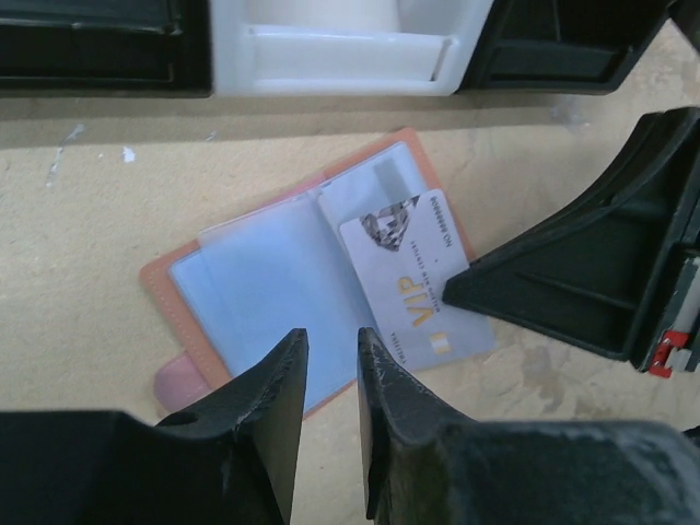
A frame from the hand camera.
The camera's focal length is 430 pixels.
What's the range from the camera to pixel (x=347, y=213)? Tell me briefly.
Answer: About 223 mm from the camera.
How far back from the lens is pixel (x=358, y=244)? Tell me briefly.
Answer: 217 mm or so.
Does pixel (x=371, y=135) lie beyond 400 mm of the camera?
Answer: no
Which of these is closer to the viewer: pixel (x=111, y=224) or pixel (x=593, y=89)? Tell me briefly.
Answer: Should be pixel (x=111, y=224).
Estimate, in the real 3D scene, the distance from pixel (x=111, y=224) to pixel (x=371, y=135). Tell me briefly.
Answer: 137 mm
